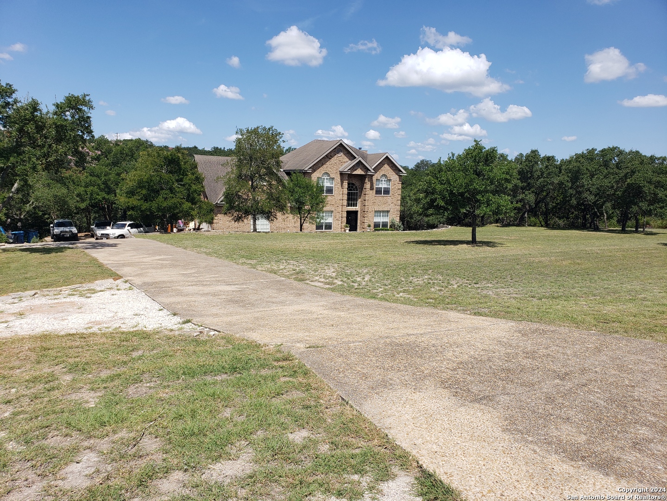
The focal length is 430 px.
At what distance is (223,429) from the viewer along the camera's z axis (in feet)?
13.7

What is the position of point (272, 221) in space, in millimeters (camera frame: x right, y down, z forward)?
(-6075, -2841, 43156)

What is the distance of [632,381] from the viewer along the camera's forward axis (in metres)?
5.35

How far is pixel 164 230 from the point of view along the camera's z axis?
139 ft

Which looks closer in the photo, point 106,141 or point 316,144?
point 316,144

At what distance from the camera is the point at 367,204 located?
48.6m

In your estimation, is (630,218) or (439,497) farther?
(630,218)

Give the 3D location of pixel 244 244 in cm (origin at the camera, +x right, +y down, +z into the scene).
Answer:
(-558, -36, 2720)

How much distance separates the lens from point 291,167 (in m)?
45.8

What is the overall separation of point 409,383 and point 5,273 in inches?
643

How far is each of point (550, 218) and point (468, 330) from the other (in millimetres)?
61238

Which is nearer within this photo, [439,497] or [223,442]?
[439,497]

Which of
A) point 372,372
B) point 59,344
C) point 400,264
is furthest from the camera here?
point 400,264

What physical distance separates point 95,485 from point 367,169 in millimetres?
45208

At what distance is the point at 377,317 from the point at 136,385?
496 cm

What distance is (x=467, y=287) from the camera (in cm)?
1335

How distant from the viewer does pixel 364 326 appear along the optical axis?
26.6 feet

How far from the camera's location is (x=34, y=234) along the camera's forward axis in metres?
36.9

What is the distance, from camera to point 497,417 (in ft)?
14.7

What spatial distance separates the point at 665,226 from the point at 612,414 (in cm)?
6234

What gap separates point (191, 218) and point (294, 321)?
3297 centimetres

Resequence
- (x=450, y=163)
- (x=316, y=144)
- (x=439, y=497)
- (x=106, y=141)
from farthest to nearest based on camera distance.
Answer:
(x=106, y=141), (x=316, y=144), (x=450, y=163), (x=439, y=497)

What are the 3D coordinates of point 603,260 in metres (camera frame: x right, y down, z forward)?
(13.21, 0.49, 21.19)
